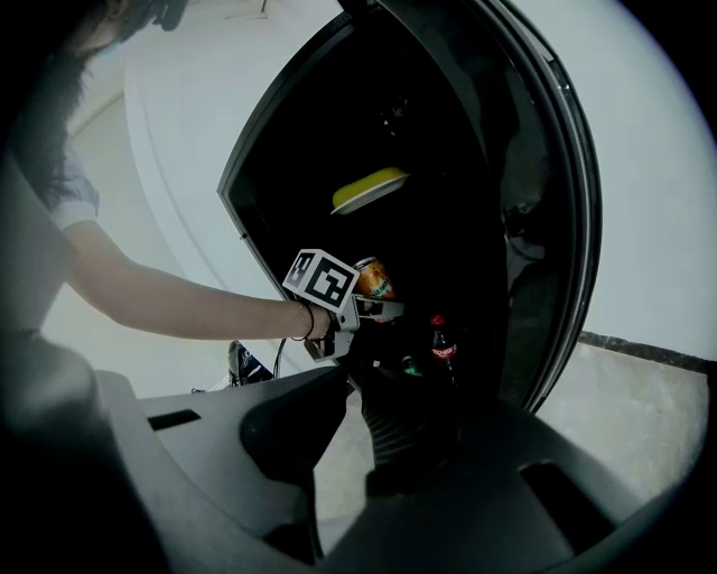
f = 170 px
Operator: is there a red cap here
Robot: Yep
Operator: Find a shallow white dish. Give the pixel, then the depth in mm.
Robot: x=368, y=198, 246 mm
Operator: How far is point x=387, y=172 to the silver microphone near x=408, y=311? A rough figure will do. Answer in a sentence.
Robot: This photo doesn't show any silver microphone.
